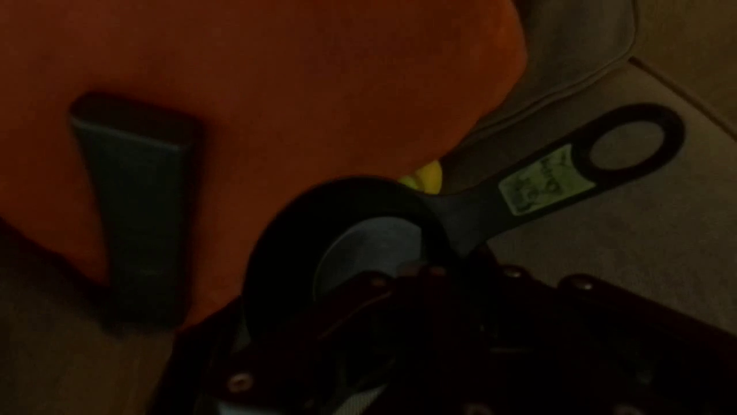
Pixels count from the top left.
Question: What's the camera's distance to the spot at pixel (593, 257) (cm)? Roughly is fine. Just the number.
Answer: 32

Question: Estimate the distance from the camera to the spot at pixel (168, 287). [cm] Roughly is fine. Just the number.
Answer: 28

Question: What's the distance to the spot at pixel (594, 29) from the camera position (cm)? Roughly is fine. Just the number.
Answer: 37

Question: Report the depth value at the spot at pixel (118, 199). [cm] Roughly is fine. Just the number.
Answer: 22

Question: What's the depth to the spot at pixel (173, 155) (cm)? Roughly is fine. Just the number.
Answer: 20

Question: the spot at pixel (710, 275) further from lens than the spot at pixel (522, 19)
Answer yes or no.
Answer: no

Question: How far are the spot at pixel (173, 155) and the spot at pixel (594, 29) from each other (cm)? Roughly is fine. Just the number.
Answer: 36

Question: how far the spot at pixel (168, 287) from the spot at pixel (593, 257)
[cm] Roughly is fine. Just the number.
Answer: 30

